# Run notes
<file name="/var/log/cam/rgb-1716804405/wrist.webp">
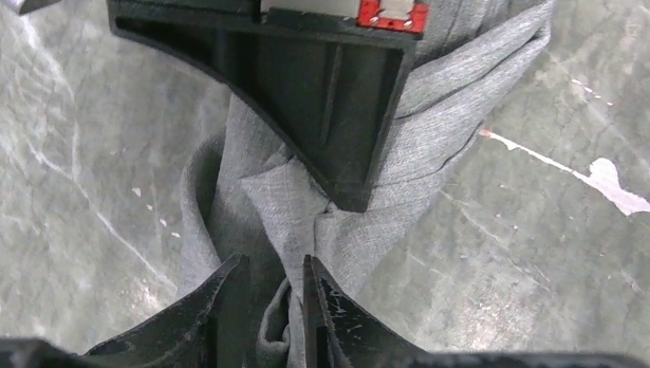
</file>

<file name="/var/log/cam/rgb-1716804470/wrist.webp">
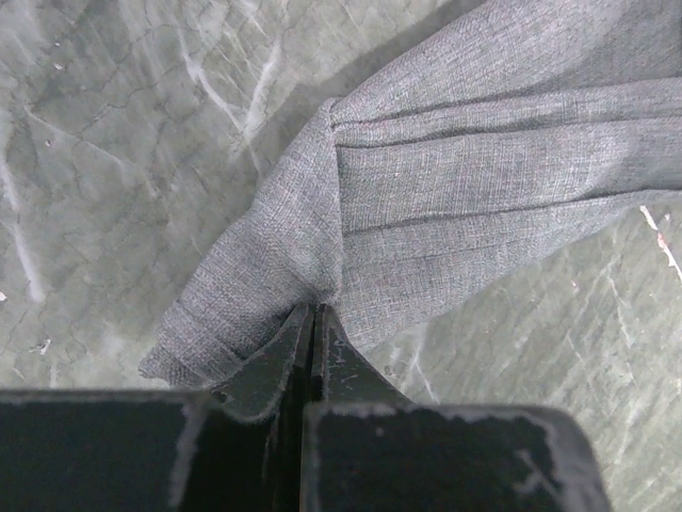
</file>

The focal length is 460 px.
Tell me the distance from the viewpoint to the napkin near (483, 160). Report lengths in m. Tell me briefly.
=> 0.163 m, roughly.
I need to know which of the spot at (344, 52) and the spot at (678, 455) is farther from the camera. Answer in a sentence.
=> The spot at (678, 455), it's more distant.
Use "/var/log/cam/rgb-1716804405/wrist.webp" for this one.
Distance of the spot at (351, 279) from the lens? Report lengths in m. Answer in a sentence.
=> It's about 0.209 m away.
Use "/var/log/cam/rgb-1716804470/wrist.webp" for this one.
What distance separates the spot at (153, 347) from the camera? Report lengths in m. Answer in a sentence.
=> The depth is 0.143 m.
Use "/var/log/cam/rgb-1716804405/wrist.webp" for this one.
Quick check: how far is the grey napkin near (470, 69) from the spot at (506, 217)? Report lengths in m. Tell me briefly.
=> About 0.073 m, straight-line.
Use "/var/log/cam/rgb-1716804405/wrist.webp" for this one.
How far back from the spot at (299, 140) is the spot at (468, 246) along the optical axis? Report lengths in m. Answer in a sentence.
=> It's 0.032 m farther away.
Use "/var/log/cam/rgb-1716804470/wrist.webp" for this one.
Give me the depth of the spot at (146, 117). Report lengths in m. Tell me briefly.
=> About 0.139 m.
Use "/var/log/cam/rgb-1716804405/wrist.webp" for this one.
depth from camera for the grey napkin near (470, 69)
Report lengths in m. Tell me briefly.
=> Maybe 0.181 m.
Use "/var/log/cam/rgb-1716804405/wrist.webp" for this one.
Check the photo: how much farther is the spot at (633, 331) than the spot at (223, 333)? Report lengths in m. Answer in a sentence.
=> Depth difference is 0.107 m.
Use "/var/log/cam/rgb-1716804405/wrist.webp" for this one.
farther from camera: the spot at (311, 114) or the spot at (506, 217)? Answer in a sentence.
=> I think the spot at (506, 217).
